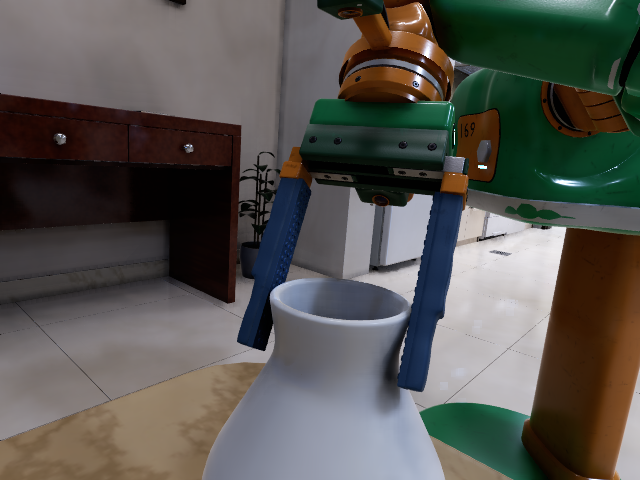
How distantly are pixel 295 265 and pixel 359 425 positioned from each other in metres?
2.366

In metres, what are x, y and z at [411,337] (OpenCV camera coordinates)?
(0.043, 0.046, 0.197)

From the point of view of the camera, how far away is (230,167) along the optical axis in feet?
5.671

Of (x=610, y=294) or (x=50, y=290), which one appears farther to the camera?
(x=50, y=290)

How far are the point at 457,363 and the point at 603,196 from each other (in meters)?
1.102

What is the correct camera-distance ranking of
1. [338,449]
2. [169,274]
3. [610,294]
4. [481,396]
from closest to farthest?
[338,449], [610,294], [481,396], [169,274]

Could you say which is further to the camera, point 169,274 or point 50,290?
point 169,274

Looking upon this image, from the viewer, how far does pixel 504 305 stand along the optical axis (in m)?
2.102

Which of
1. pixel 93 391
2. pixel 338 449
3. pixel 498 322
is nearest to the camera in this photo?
pixel 338 449

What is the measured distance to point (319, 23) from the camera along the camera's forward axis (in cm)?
224.9

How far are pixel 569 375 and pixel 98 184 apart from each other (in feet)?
5.946

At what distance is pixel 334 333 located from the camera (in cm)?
18.7

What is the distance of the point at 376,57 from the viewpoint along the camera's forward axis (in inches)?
9.31

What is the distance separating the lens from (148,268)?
2071mm

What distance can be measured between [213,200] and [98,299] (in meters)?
0.634

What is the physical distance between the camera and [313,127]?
24.5cm

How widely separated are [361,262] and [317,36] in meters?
1.260

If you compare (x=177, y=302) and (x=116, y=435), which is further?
(x=177, y=302)

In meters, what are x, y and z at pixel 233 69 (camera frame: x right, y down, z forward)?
(-0.458, -0.903, 2.230)

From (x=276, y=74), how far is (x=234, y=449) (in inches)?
98.06

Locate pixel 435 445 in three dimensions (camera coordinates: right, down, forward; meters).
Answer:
(0.133, 0.236, 0.483)

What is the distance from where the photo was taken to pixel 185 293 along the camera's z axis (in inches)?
75.74

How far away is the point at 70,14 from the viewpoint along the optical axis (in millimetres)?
1644
